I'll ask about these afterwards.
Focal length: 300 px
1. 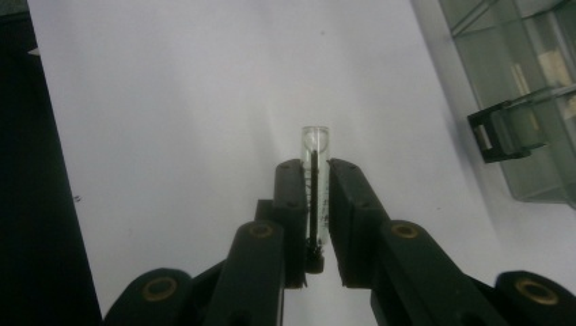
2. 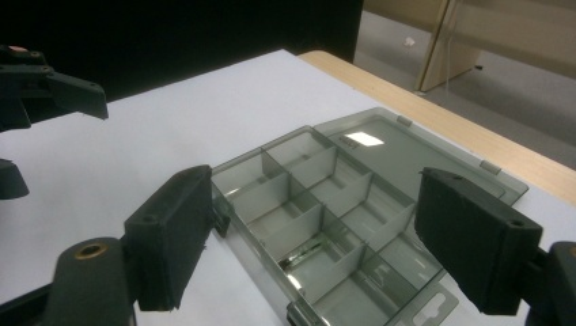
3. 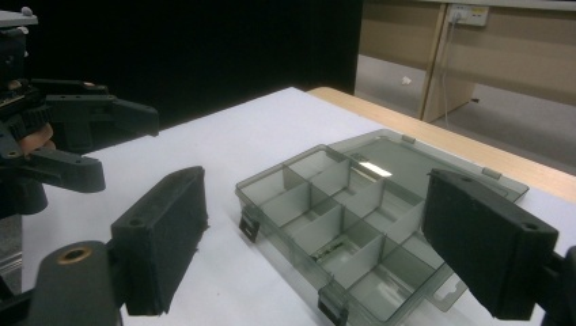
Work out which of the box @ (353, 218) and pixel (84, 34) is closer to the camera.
box @ (353, 218)

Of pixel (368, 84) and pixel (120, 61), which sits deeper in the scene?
pixel (368, 84)

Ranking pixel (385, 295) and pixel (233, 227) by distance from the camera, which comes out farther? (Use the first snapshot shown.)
pixel (233, 227)

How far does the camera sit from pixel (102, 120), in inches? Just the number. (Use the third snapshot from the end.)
5.9

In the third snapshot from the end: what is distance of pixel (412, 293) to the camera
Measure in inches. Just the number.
2.1

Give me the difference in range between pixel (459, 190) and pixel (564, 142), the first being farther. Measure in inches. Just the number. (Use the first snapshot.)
1.6

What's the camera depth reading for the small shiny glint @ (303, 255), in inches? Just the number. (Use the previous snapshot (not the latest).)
10.2

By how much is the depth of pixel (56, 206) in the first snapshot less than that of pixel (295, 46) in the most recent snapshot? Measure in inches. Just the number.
23.9

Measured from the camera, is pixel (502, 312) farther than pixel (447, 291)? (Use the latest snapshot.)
No.

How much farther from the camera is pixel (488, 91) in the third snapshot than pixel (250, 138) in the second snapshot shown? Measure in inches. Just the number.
68.9

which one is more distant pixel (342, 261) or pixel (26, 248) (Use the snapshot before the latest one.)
pixel (26, 248)

